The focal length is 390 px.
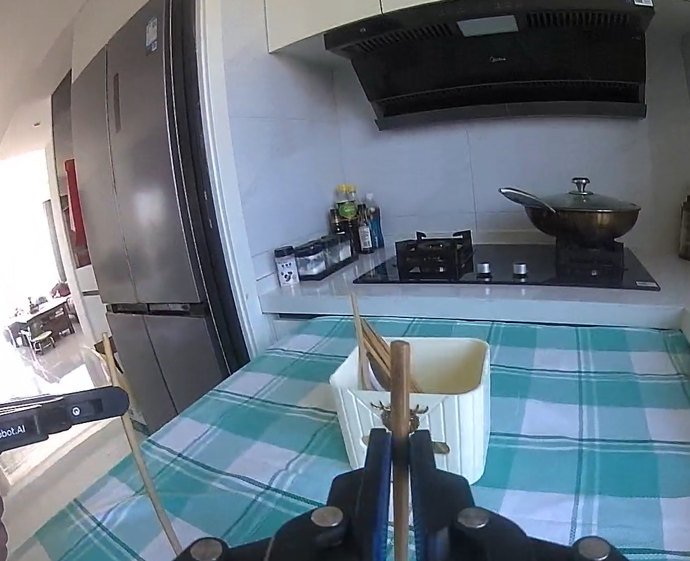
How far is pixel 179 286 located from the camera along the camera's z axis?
3.844ft

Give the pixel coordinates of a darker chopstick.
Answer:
(399,392)

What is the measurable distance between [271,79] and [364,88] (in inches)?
11.94

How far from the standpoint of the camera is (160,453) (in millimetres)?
527

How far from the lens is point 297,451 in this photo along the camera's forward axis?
488 mm

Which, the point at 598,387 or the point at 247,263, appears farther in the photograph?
the point at 247,263

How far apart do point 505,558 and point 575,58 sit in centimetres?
121.1

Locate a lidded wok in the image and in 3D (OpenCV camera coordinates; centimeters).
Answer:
[582, 214], at (53.1, -16.8, 76.5)

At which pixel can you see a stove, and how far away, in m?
(506,271), 0.903 m

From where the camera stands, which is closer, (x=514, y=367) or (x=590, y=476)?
(x=590, y=476)

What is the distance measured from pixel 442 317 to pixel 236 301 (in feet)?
1.793

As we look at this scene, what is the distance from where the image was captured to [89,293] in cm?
236.2

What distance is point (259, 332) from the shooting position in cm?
107.4

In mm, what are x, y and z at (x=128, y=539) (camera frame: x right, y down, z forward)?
(-282, 298, 349)

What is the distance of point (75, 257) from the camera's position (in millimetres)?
2348

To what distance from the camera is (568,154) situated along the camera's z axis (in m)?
1.075

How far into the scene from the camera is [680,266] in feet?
2.544

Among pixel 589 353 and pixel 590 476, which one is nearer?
pixel 590 476

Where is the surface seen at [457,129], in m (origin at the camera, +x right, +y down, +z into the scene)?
(0.367, -0.530, 1.239)

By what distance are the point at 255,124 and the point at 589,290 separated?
38.10 inches
